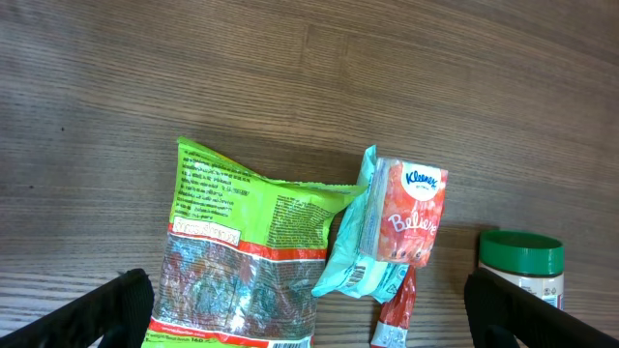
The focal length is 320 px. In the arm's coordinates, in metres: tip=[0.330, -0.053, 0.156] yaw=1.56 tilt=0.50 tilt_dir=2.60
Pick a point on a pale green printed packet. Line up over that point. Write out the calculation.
Pale green printed packet: pixel (358, 275)
Where the gripper would land: (258, 214)
Offset right in the picture ≈ 0.077 m
Offset up in the picture ≈ -0.049 m
Picture right, in the arm's axes = (cos(yaw), sin(yaw)) = (cos(1.56), sin(1.56)) = (0.011, 1.000)
Picture up, in the arm's axes = (-sin(yaw), cos(yaw)) = (-1.000, 0.011)
Move = offset right · picture right + offset up · picture up = 0.077 · (0.011, 1.000) + (-0.049) · (-1.000, 0.011) = (0.050, 0.076) m
New position = tip + move = (0.330, -0.053) + (0.050, 0.076) = (0.380, 0.023) m
Length of the move = √(0.050² + 0.076²) = 0.091 m
Lined up to begin with (within 0.02 m)? 0.091 ≥ 0.02, so no
